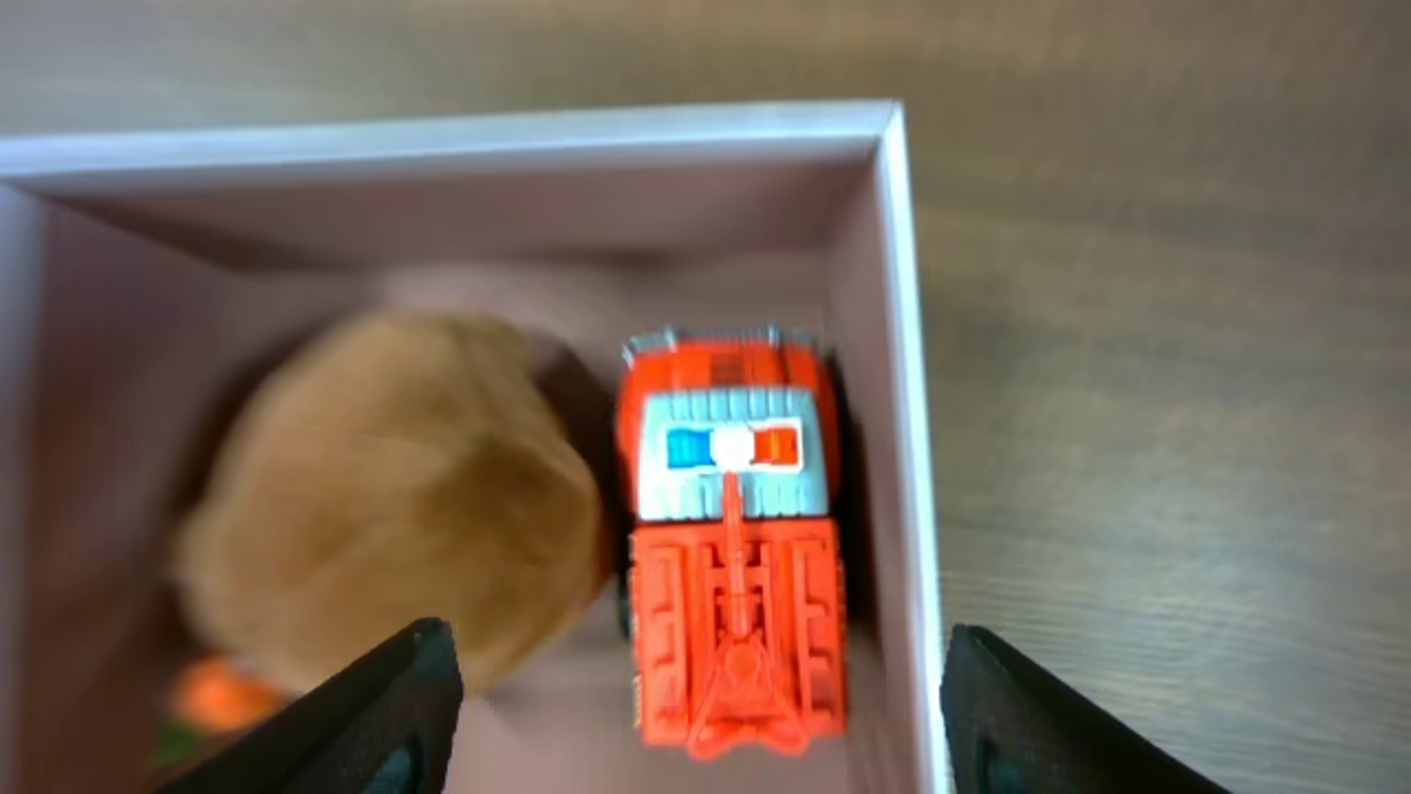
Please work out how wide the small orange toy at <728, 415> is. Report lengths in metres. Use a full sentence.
The width across the small orange toy at <728, 415> works out to 0.044m.
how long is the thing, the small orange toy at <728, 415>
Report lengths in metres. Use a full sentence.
The longest side of the small orange toy at <728, 415> is approximately 0.090m.
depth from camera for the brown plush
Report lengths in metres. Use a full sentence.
The brown plush sits 0.138m from the camera.
